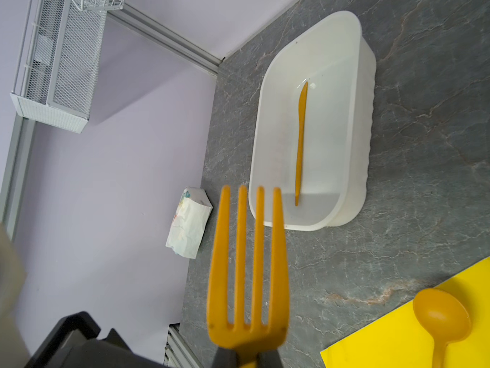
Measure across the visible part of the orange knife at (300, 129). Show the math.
Actual size ≈ 18.5 cm
Opposite edges: (295, 205), (303, 85)
Size in pixels = sqrt((303 - 295)^2 + (205 - 85)^2) = 120 px
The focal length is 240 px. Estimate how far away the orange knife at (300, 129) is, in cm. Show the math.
Distance from the camera = focal length * actual size / size in pixels = 240 * 18.5 / 120 = 37.0 cm
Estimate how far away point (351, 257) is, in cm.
29.4
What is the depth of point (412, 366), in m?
0.229
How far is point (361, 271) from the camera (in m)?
0.282
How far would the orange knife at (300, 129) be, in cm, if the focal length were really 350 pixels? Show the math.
Distance from the camera = focal length * actual size / size in pixels = 350 * 18.5 / 120 = 54.0 cm
